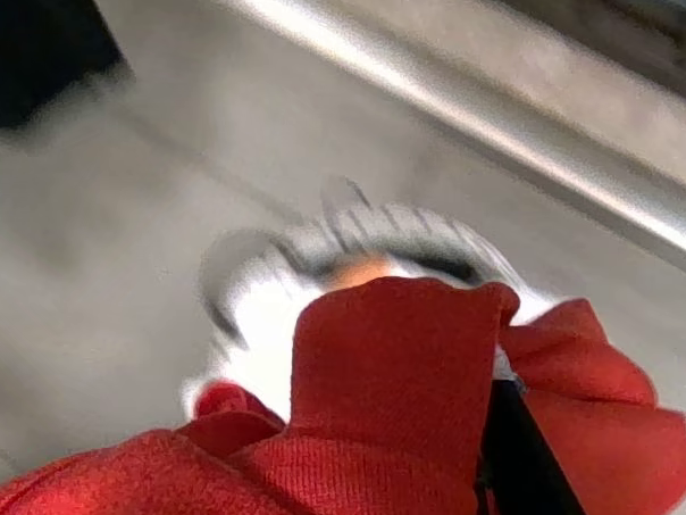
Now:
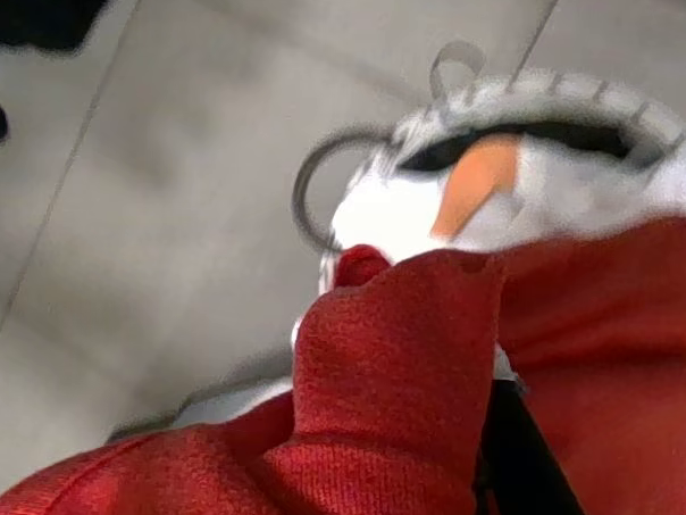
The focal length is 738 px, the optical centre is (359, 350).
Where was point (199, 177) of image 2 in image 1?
[109, 274]
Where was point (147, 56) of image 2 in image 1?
[75, 165]
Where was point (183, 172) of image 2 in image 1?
[95, 267]
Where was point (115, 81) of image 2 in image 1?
[42, 182]
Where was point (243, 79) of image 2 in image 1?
[161, 195]
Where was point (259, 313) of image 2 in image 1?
[150, 399]
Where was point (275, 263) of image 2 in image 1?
[171, 355]
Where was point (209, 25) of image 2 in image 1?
[137, 148]
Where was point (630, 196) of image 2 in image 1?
hidden
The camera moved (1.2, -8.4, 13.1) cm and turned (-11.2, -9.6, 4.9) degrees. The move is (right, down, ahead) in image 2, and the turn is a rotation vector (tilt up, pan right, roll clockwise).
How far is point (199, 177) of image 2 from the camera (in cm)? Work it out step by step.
Match in image 1: (109, 274)
Lens distortion: small
Without the rotation = (109, 274) rotated by (11.2, 9.6, -4.9) degrees = (223, 146)
Disparity in y = 146 − 177 = -31 px
Pixels from centre = 146 − 350 = -204 px
Depth = (focal length × move down − pixels from centre × move ahead) ÷ disparity = (738 × (-8.4) − (-204) × 13.1) ÷ (-31) = (-6199.2 − (-2672.4)) ÷ (-31) = -3526.8 ÷ (-31) = 113.8 cm
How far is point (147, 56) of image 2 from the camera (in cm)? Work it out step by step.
Match in image 1: (75, 165)
Lens distortion: small
Without the rotation = (75, 165) rotated by (11.2, 9.6, -4.9) degrees = (175, 37)
Disparity in x = 175 − 147 = 28 px
Pixels from centre = 175 − 359 = -184 px
Depth = (focal length × move right − pixels from centre × move ahead) ÷ disparity = (738 × 1.2 − (-184) × 13.1) ÷ 28 = (885.6 − (-2410.4)) ÷ 28 = 3296 ÷ 28 = 117.7 cm
